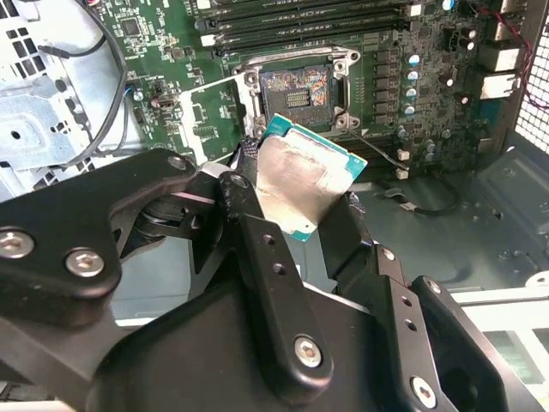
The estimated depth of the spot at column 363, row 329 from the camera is 3.3 in.
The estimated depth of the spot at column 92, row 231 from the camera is 2.6 in.
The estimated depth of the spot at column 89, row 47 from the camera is 10.9 in.
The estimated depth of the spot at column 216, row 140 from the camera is 12.2 in.
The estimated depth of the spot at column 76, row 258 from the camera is 2.4 in.
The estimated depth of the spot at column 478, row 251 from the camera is 9.6 in.
